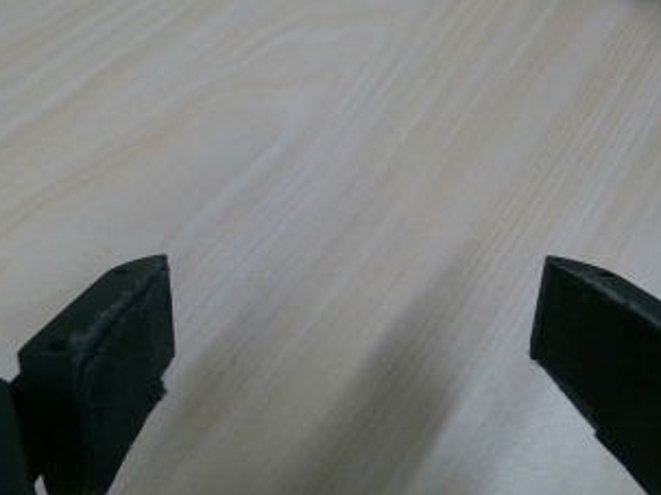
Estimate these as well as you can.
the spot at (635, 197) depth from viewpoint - 16 cm.
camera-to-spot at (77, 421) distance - 6 cm.
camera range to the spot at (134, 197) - 14 cm.
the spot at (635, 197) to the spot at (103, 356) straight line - 16 cm.
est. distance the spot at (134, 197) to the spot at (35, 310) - 4 cm.
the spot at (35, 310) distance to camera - 12 cm.
